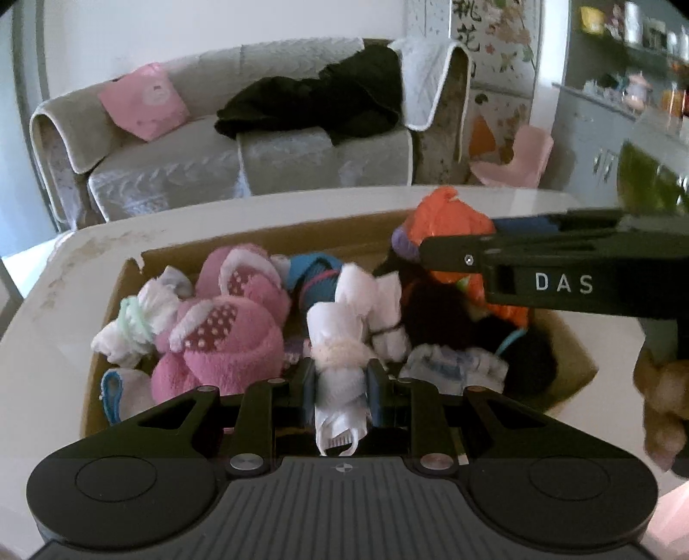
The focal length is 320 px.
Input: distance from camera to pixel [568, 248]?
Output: 0.090 m
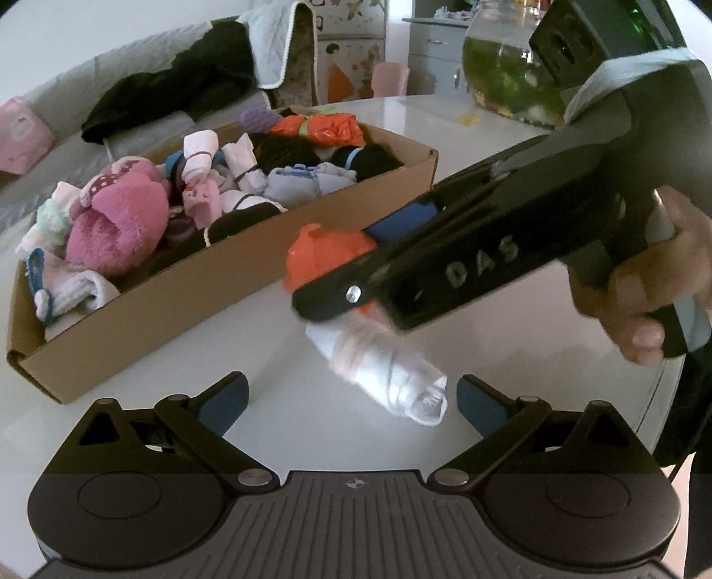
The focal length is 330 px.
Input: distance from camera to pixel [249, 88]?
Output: 0.931 m
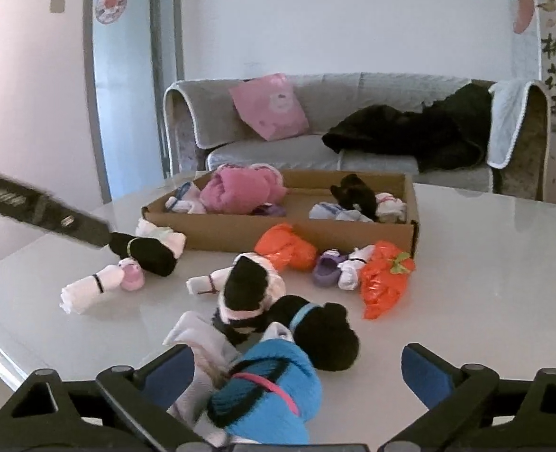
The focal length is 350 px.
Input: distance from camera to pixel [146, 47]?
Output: 2.063 m
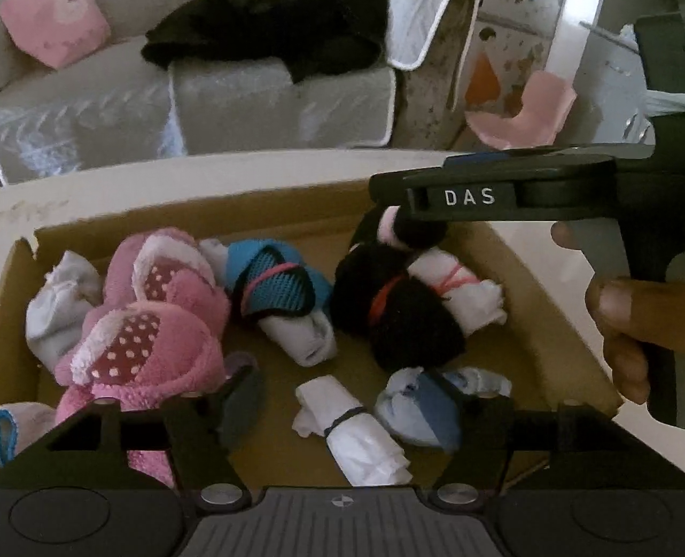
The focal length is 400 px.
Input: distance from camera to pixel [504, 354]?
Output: 0.243 m
